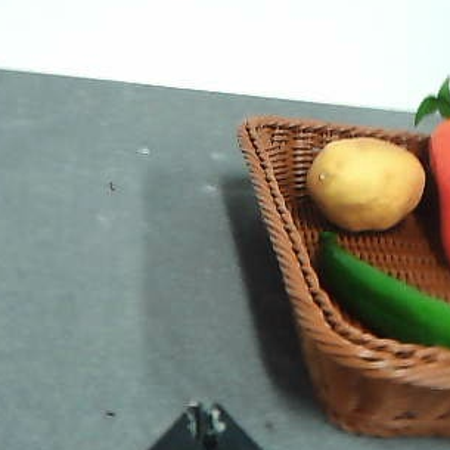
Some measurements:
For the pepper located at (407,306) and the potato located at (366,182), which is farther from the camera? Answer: The potato
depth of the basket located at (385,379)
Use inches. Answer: 10.2 in
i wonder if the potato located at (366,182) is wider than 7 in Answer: Nope
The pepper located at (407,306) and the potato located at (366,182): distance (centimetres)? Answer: 11.4 cm
